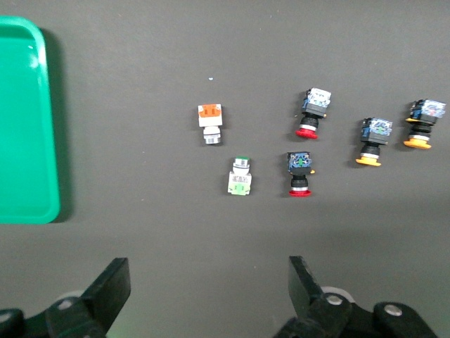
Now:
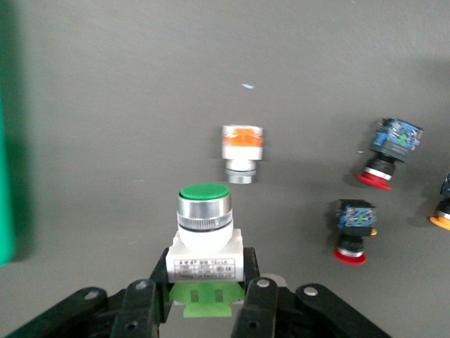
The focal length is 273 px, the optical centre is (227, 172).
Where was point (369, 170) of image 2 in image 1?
[302, 126]
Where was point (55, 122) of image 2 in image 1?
[86, 115]
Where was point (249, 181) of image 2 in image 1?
[218, 141]
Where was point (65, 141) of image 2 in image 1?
[93, 128]
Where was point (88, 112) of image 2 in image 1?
[107, 107]
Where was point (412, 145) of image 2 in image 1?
[325, 104]
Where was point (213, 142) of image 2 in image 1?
[193, 119]
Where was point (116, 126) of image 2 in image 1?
[126, 114]
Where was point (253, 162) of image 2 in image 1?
[217, 128]
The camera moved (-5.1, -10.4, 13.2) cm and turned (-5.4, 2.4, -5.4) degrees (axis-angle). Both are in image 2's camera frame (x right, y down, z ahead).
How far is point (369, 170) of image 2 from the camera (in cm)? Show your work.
Match in image 1: (302, 126)
Lens distortion: small
Corrected for the turn = (302, 126) rotated by (5.4, -2.4, 5.4) degrees = (296, 107)
Disparity in x = 296 - 369 = -73 px
Pixels from centre = 296 - 227 = 69 px
Depth = (focal length * move right - pixels from centre * move ahead) / disparity = (273 * (-5.1) - 69 * 13.2) / (-73) = (-1392.3 - 910.8) / (-73) = -2303.1 / (-73) = 31.5 cm
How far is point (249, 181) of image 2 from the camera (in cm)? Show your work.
Match in image 1: (218, 141)
Lens distortion: small
Corrected for the turn = (218, 141) rotated by (5.4, -2.4, 5.4) degrees = (211, 113)
Disparity in y = 113 - 181 = -68 px
Pixels from centre = 113 - 172 = -59 px
Depth = (focal length * move down - pixels from centre * move ahead) / disparity = (273 * (-10.4) - (-59) * 13.2) / (-68) = (-2839.2 - (-778.8)) / (-68) = -2060.4 / (-68) = 30.3 cm
